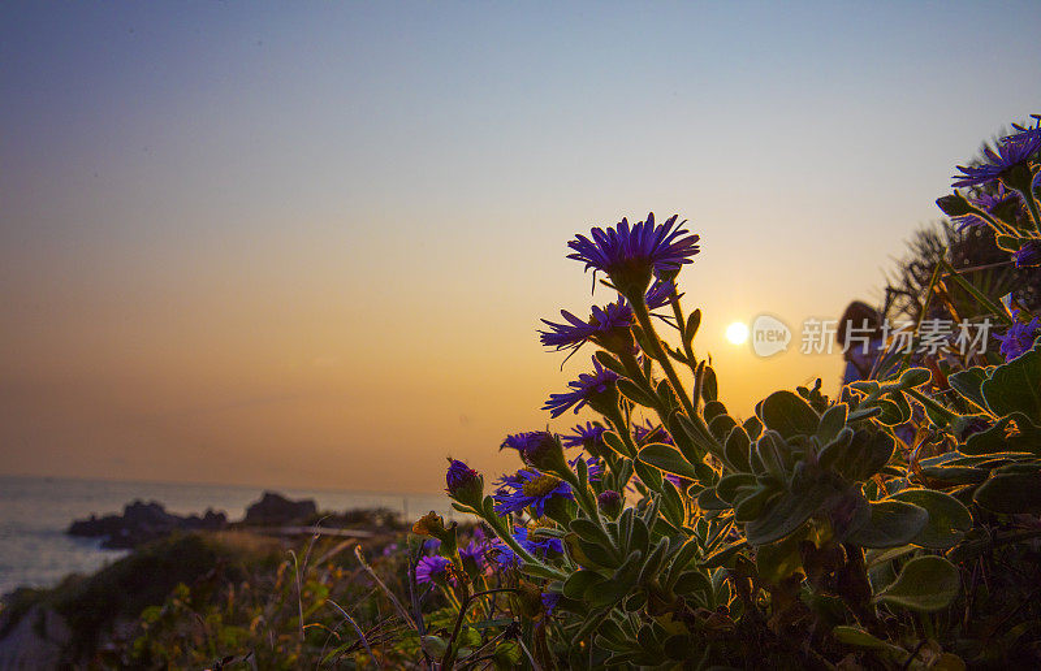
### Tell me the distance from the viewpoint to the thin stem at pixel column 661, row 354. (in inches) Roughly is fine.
11 inches

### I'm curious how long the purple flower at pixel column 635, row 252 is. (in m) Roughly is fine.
0.04 meters

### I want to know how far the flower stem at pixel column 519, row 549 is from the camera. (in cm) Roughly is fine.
30 centimeters

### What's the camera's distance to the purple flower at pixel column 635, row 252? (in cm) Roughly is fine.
30 centimeters

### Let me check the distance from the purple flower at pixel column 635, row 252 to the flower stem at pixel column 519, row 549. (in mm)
99 millimeters

